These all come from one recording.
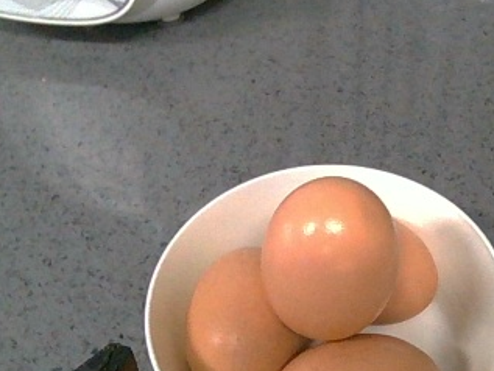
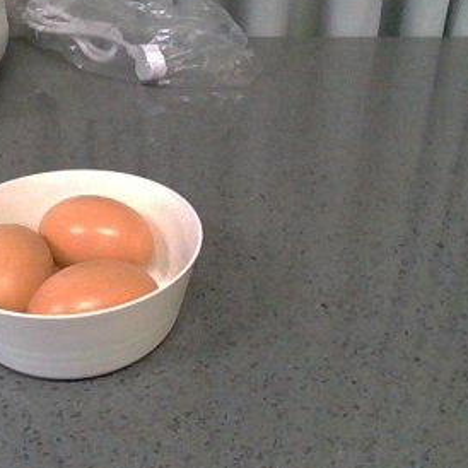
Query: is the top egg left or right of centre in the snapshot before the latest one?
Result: right
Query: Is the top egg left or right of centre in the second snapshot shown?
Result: left
